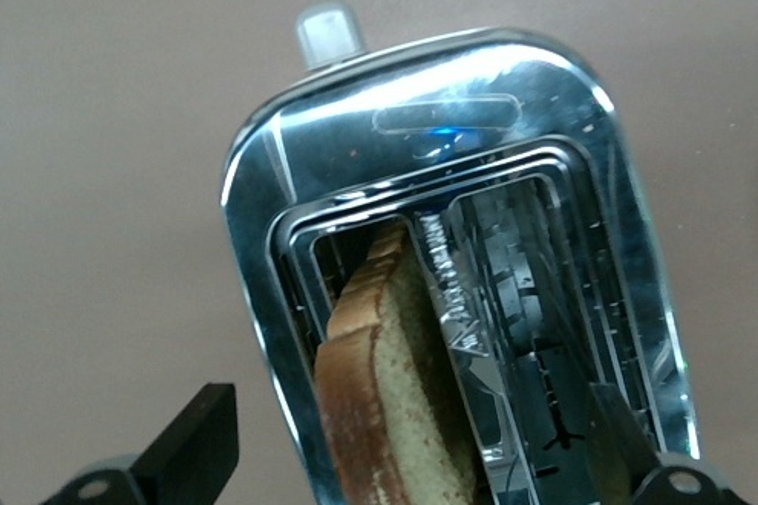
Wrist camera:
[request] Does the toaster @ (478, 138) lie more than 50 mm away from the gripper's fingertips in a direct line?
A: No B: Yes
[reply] B: Yes
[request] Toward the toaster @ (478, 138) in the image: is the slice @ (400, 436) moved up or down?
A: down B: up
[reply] B: up
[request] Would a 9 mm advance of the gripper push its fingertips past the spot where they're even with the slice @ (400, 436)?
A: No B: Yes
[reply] A: No
